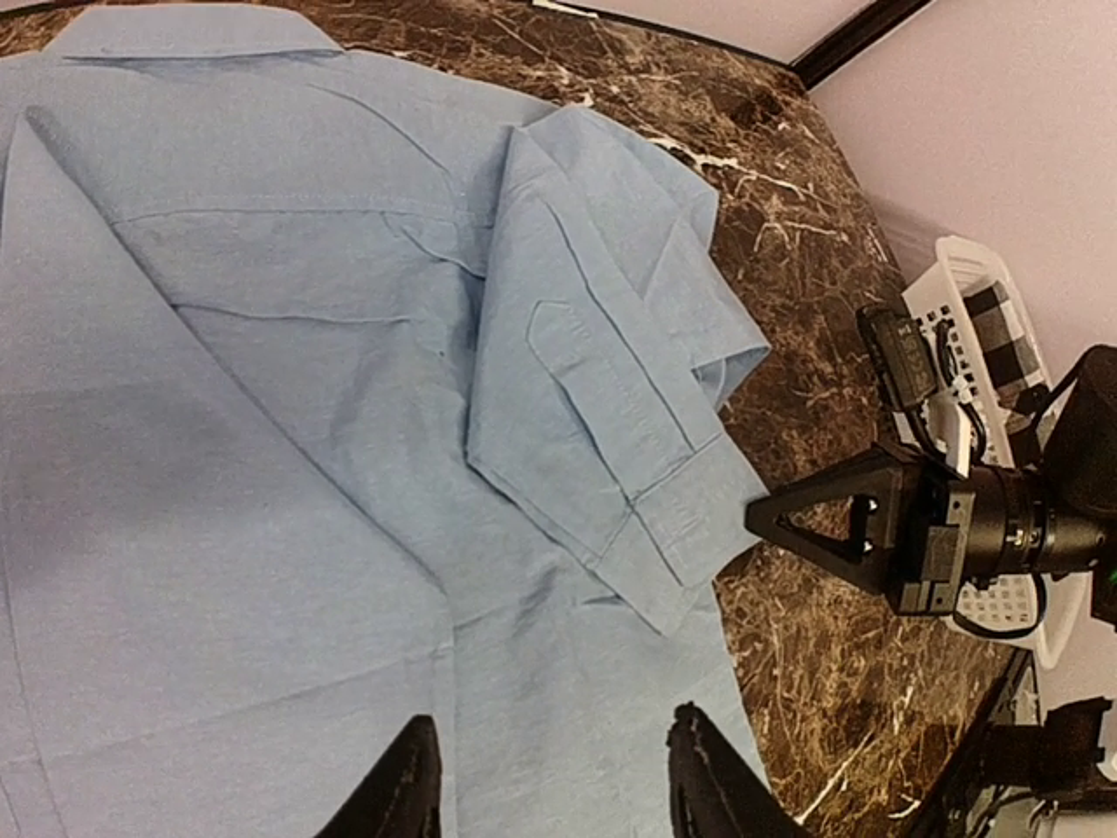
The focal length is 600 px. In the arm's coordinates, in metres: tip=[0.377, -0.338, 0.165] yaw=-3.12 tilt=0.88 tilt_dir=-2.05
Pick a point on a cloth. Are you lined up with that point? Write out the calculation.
Cloth: pixel (377, 341)
Where the gripper would land if lowered straight down: (371, 670)
Offset right in the image: about -0.005 m
Offset up in the image: about 0.133 m
Image right, in the arm's axes = (cos(yaw), sin(yaw)) = (cos(-3.12), sin(-3.12)) = (-1.000, -0.022)
Image up, in the arm's axes = (-sin(yaw), cos(yaw)) = (0.022, -1.000)
Move = offset right * image right + offset up * image up = -0.005 * (-1.000, -0.022) + 0.133 * (0.022, -1.000) = (0.008, -0.133) m
Target = tip + move = (0.377, -0.338) + (0.008, -0.133) = (0.385, -0.471) m
Length of the move = sqrt(0.008^2 + (-0.133)^2) = 0.133 m
Lined up (within 0.02 m)? 0.133 >= 0.02, so no
